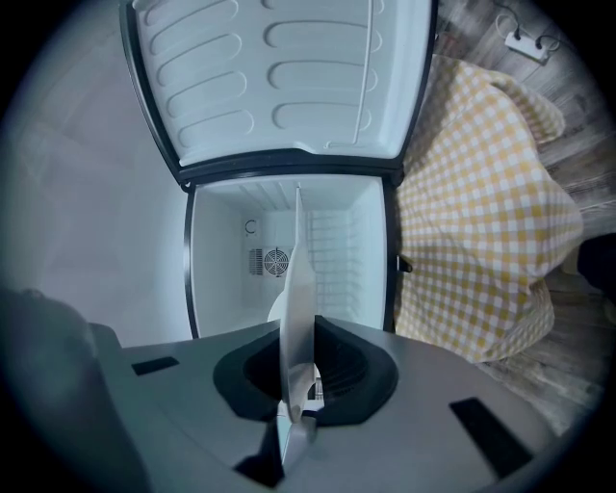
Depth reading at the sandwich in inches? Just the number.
not visible
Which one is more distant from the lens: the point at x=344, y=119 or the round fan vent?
round fan vent
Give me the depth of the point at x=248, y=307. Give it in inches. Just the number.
18.6
